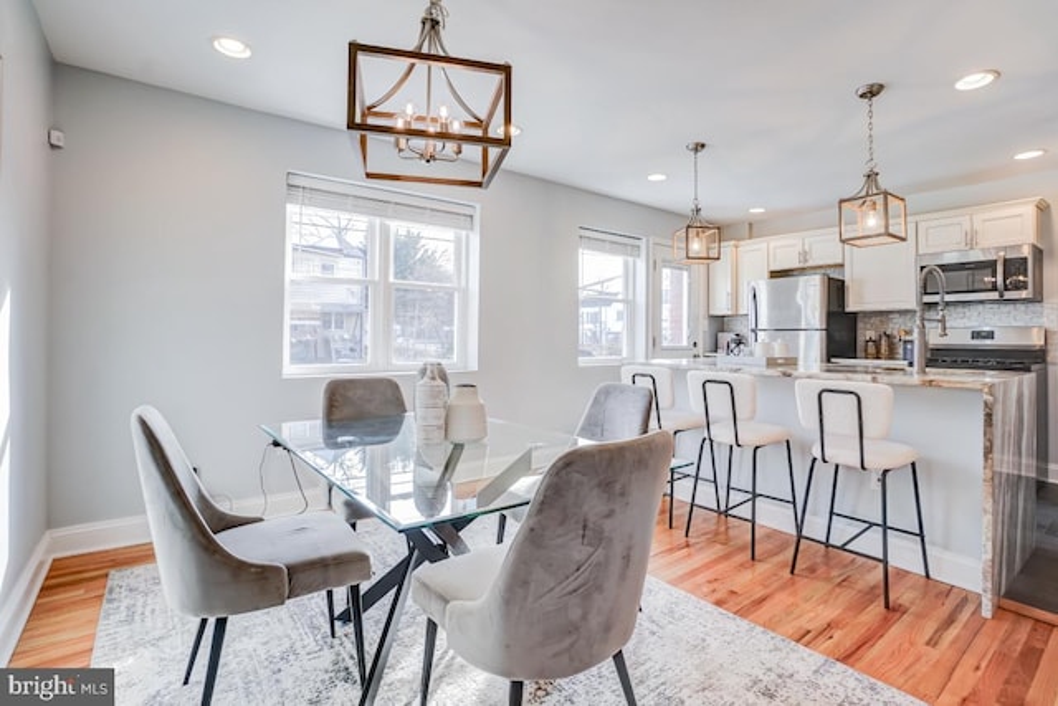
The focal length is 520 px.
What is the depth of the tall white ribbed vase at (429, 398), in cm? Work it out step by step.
Opposite edges: (431, 361), (431, 444)
Physical size ~ 33.3 cm
Size in the image = 444 - 361 = 83 px
Distance = focal length * physical size / size in the image = 520 * 33.3 / 83 = 208.6 cm
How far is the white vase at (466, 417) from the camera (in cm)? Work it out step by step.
Opposite edges: (466, 383), (466, 443)
Physical size ~ 24.1 cm
Size in the image = 443 - 383 = 60 px
Distance = focal length * physical size / size in the image = 520 * 24.1 / 60 = 208.9 cm
